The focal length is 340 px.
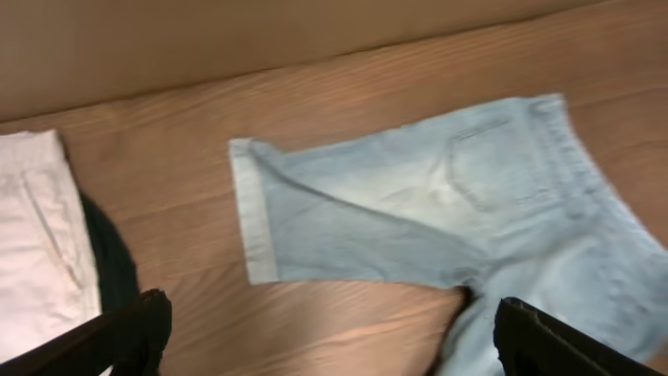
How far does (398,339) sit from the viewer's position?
428mm

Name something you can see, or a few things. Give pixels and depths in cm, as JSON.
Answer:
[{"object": "shorts", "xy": [419, 209], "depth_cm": 47.1}]

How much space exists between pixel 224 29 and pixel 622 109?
2.058 ft

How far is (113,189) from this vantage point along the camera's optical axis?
1.408 ft

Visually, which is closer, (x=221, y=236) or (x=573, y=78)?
(x=221, y=236)

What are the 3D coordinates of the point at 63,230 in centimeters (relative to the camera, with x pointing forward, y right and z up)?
(38.6, -31.4, -4.8)

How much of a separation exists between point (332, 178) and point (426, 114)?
0.575 ft

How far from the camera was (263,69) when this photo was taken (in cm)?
49.1

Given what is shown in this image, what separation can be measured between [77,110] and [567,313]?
70.7cm

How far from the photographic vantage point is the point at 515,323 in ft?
0.280

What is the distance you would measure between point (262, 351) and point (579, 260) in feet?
1.483

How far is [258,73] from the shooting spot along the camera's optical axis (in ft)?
1.610

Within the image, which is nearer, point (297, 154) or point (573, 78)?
point (297, 154)

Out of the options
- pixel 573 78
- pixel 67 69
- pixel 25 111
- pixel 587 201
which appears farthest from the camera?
pixel 573 78

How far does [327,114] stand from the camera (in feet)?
1.606

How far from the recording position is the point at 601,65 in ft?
1.879

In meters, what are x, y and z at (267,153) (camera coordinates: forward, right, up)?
(0.465, -0.093, 0.049)

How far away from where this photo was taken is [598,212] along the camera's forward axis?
50.3cm
